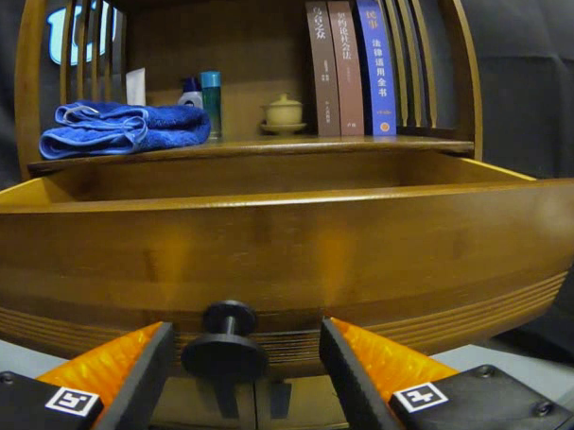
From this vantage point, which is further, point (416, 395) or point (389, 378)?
point (389, 378)

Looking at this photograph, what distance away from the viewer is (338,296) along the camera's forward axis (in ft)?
0.52

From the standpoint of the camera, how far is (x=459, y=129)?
0.32 metres

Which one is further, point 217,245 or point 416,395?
point 217,245

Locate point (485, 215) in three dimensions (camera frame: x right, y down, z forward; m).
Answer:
(0.117, 0.002, 0.155)

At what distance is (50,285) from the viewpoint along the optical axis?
0.14 metres

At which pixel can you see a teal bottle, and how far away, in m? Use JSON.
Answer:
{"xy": [211, 100], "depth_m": 0.513}

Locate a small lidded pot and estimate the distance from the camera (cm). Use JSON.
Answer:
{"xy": [283, 112], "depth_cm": 51.7}

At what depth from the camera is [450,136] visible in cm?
34.3

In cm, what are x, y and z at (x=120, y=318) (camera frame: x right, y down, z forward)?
(-9.4, 7.2, 15.2)

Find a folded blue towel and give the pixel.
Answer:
(122, 129)

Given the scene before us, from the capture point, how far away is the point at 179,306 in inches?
5.99

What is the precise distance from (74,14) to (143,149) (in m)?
0.34

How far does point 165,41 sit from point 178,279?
638 mm

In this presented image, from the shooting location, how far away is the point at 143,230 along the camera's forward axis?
5.38 inches

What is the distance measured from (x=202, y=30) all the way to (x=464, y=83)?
1.753ft

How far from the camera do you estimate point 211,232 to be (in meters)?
0.14

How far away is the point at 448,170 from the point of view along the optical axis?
30.8cm

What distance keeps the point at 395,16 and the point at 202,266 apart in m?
0.55

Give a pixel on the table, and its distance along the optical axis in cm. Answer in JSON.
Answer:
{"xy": [259, 146], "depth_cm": 29.0}
